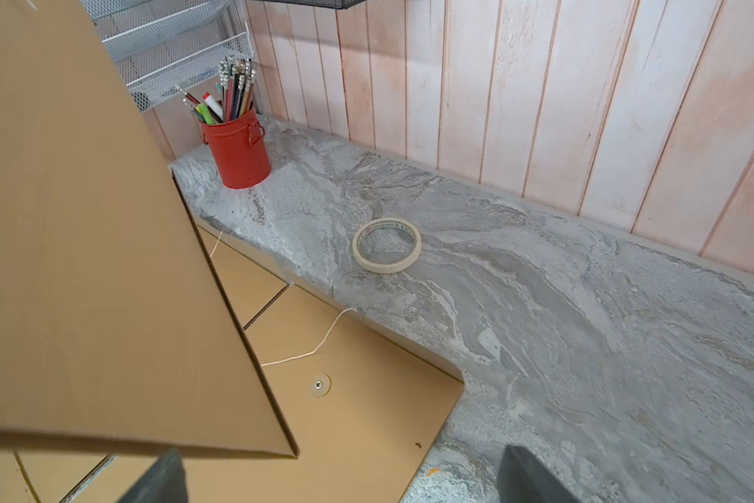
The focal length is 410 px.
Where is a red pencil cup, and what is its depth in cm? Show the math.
Position in the image: (236, 144)
Edge pixels: (229, 121), (251, 185)
Apparent span = sqrt((251 - 229)^2 + (185 - 121)^2) = 68 px
True span: about 10.8 cm
Depth = focal length * true span / apparent span = 410 * 10.8 / 68 = 65.1 cm
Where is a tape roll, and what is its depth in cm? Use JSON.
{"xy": [389, 222], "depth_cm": 57.8}
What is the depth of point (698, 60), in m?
0.407
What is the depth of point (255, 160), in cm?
69.0
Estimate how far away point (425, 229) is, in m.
0.560
